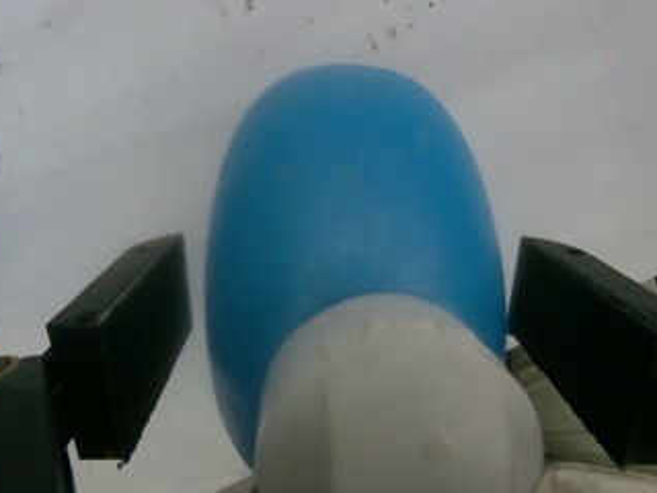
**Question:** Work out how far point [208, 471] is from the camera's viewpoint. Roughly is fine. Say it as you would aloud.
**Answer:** two hundred sixty-one millimetres

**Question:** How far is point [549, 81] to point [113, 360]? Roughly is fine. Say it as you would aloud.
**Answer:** two hundred thirty-eight millimetres

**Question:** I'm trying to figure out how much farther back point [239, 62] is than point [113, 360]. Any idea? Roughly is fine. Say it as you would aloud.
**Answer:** one hundred forty millimetres

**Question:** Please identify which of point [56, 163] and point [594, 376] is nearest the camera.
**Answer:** point [594, 376]

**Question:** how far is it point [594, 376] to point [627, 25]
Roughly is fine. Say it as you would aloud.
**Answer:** two hundred twenty-one millimetres

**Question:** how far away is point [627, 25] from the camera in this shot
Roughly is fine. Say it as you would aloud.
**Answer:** two hundred twenty-seven millimetres

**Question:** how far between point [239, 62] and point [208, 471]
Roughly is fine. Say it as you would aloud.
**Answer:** two hundred twenty-nine millimetres

